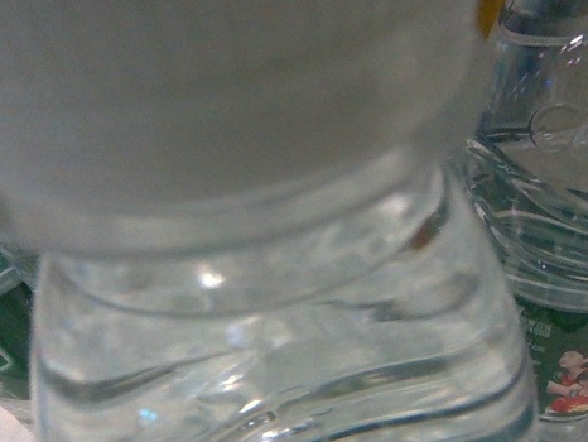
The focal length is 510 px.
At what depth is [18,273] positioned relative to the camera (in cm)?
16.8

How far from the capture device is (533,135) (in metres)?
0.105

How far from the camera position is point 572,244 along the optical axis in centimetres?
11.3

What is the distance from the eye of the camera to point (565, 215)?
0.110 m

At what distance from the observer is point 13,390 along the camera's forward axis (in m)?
0.192

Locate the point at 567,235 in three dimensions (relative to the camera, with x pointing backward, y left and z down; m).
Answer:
(-0.113, -0.064, 0.003)

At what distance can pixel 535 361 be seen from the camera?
0.462 feet

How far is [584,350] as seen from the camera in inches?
5.17

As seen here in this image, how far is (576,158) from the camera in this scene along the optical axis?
10.2 cm

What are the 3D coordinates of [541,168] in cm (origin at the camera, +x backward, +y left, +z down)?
(-10.7, -5.4, -1.1)

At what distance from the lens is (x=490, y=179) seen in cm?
11.9
